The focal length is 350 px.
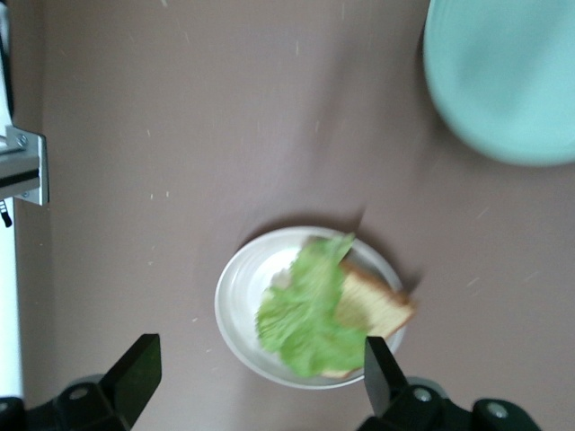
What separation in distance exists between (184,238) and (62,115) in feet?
0.587

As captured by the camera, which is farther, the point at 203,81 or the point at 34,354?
the point at 34,354

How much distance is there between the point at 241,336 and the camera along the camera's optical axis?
1.328 feet

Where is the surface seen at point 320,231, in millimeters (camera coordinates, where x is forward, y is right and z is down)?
(337, 30, 14)

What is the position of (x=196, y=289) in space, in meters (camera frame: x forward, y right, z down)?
(0.408, -0.110, 0.085)

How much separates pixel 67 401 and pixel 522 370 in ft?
1.439

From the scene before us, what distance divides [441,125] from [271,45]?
0.165 metres

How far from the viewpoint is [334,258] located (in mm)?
332

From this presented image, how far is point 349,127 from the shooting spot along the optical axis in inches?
12.55

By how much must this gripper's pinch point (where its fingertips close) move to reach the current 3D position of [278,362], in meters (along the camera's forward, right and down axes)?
(0.245, -0.003, 0.112)

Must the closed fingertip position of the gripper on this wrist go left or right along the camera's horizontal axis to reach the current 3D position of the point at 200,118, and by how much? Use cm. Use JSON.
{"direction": "left", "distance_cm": 7.6}

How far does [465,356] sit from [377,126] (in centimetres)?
27.2

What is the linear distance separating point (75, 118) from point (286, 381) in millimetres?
369

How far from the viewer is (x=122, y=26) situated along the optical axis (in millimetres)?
319

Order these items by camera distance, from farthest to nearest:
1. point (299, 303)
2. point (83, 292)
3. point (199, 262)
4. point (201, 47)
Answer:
point (83, 292) > point (199, 262) > point (299, 303) > point (201, 47)

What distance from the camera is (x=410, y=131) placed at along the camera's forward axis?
31.1 cm

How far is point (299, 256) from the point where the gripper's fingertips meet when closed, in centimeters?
18.4

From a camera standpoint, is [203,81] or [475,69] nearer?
[475,69]

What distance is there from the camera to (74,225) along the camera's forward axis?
405 mm

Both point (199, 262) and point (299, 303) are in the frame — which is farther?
point (199, 262)

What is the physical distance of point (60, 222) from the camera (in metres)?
0.406

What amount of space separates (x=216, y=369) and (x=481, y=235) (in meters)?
0.351

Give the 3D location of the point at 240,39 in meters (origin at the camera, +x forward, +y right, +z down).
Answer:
(0.308, -0.044, -0.158)

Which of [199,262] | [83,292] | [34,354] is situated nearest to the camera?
[199,262]

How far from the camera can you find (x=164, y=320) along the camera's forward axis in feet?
1.418

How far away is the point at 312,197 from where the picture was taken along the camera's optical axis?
1.140ft

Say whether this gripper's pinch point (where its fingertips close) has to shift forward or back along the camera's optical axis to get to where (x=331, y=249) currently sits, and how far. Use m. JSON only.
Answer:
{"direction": "forward", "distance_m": 0.170}
